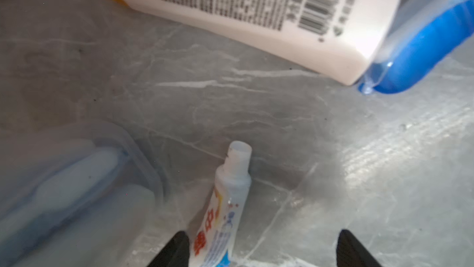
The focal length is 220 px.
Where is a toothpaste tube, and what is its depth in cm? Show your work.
Position in the image: (212, 246)
Endpoints: (200, 226), (235, 235)
Size in the image = √((235 − 200)² + (235 − 226)²) = 36 px
Real size ≈ 1.9 cm
Distance from the camera = focal length × real size / size in the image = 220 × 1.9 / 36 = 11.6 cm
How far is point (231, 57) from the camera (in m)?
0.107
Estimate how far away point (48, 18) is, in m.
0.114
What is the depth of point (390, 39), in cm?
8.2
